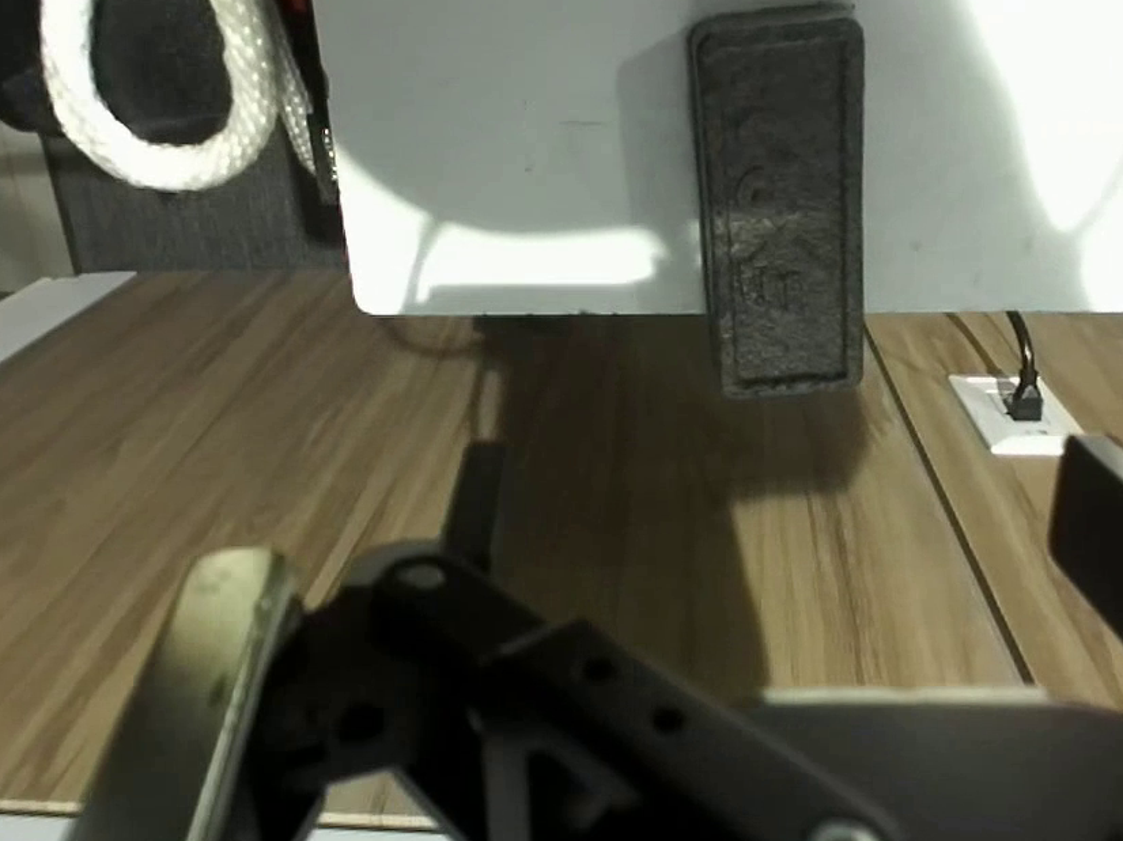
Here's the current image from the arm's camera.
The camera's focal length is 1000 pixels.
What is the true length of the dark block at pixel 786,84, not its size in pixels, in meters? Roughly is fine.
0.13 meters or so.
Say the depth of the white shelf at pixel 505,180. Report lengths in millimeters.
350 millimeters from the camera.
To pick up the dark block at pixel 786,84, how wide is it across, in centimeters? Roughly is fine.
About 5 centimeters, judging by the image.
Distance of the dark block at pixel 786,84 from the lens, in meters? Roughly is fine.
Maybe 0.31 meters.
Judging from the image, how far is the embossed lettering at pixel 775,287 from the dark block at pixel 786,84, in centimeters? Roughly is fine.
approx 7 centimeters
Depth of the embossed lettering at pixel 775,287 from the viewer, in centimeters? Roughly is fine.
Its depth is about 34 centimeters.
